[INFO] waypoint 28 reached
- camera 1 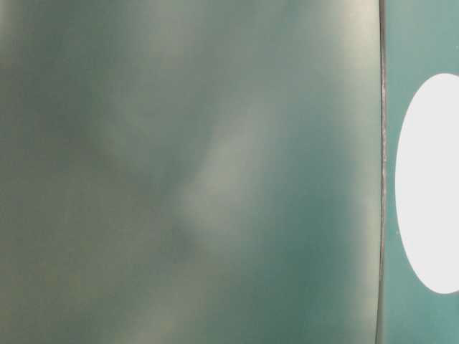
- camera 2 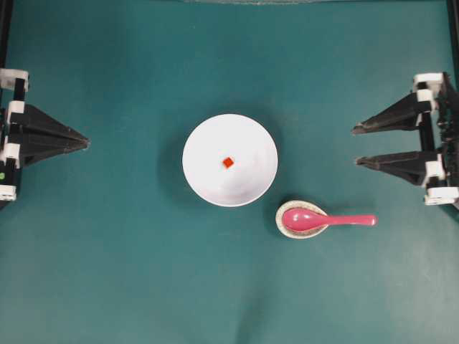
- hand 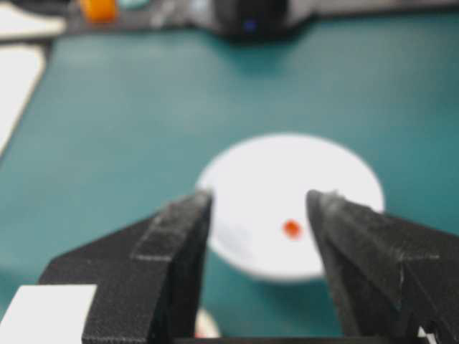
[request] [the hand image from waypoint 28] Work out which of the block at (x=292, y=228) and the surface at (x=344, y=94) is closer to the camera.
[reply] block at (x=292, y=228)
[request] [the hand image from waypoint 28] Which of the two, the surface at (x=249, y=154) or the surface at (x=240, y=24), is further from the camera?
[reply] surface at (x=240, y=24)
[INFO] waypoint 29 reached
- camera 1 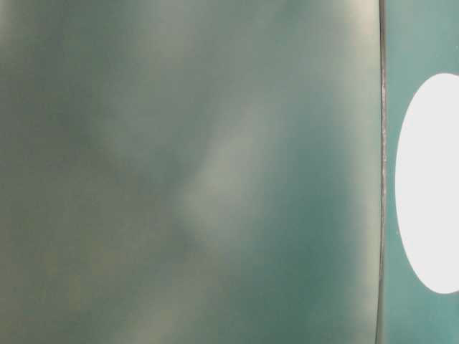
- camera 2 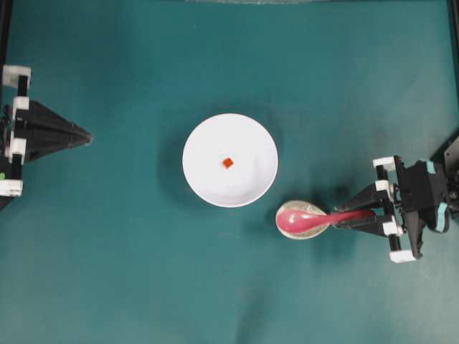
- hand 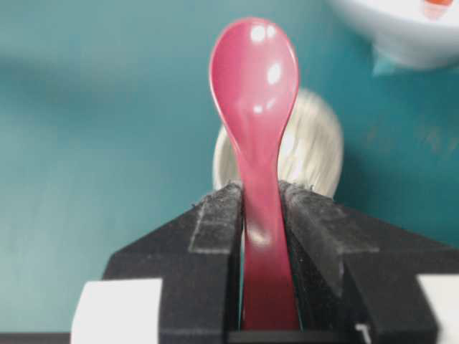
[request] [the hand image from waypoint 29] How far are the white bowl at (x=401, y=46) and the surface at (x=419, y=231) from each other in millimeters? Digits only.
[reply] 94
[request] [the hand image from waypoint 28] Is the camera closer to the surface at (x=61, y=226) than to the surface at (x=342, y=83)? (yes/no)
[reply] Yes.
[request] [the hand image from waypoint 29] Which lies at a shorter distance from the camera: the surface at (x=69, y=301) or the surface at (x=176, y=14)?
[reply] surface at (x=69, y=301)
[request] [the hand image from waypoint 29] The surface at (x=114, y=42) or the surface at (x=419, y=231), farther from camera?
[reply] surface at (x=114, y=42)
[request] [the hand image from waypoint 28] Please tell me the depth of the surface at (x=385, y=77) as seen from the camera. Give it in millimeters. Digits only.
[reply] 607
